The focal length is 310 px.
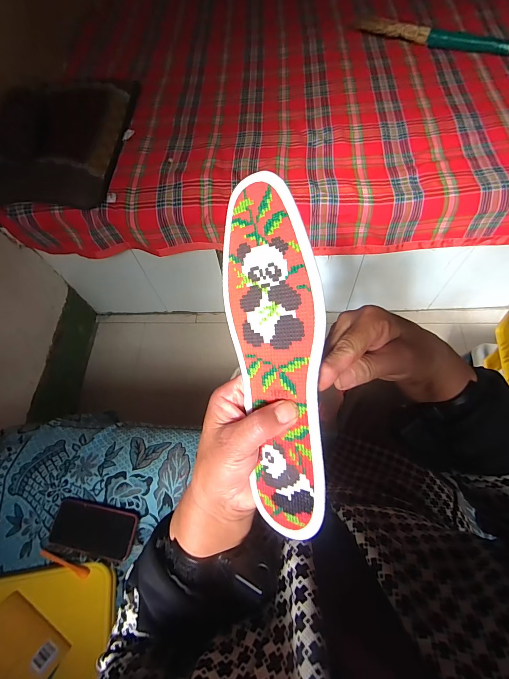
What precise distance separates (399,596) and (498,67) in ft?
4.561

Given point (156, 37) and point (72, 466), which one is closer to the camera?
point (72, 466)

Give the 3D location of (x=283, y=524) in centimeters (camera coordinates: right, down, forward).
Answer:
(2.0, 12.9, 21.7)

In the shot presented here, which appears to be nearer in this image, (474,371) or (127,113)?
(474,371)

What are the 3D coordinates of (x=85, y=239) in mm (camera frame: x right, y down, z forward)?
(-466, -274, 860)

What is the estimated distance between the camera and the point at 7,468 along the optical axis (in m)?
0.643

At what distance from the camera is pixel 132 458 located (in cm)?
63.7

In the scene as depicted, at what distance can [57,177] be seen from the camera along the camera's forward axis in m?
0.782

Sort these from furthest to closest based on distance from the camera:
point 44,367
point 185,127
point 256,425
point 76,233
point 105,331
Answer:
point 105,331 > point 44,367 > point 185,127 > point 76,233 > point 256,425

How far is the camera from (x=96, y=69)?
44.22 inches

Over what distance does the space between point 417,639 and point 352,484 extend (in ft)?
0.951

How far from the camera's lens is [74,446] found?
670 mm

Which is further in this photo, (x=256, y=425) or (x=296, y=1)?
(x=296, y=1)

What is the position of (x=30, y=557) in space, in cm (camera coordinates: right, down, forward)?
(-42.5, 41.3, 59.2)

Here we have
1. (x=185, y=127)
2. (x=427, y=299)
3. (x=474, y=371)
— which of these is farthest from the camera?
(x=427, y=299)

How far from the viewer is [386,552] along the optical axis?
25.1 cm

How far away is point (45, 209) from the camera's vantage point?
81.7 centimetres

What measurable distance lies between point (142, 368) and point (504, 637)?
1.230m

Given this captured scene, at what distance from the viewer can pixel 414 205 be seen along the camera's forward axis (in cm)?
75.0

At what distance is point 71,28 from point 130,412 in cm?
153.4

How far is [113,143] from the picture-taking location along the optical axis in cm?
88.0

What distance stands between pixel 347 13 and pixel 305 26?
16.2 centimetres

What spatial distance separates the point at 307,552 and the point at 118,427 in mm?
597
